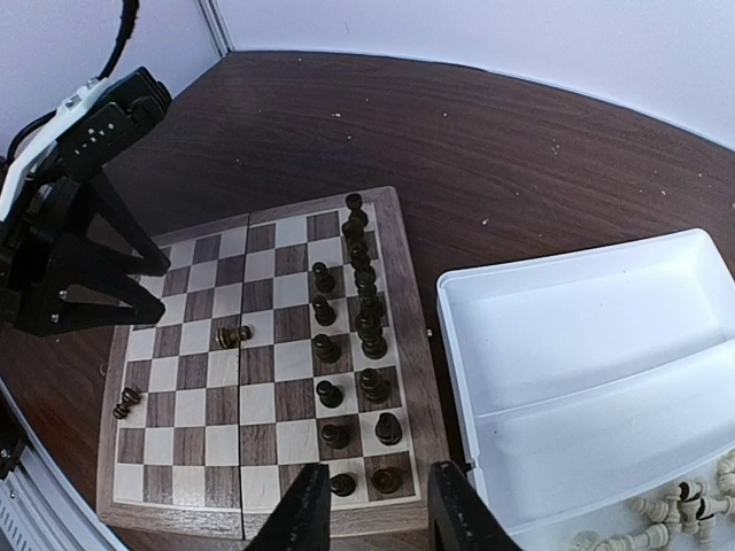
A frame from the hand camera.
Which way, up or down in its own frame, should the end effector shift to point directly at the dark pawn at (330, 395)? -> down
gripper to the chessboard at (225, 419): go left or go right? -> left
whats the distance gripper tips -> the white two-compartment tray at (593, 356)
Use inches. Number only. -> 9.7
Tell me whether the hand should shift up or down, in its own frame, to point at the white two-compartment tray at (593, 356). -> down
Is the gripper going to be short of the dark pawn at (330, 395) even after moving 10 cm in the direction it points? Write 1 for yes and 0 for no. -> 1
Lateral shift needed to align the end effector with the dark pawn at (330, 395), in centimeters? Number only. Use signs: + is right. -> -3.0
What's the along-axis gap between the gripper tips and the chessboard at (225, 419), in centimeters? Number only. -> 13.1
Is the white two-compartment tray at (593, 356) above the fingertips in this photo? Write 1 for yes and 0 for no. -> 1
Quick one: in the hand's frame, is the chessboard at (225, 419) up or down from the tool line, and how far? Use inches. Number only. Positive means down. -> 4.6
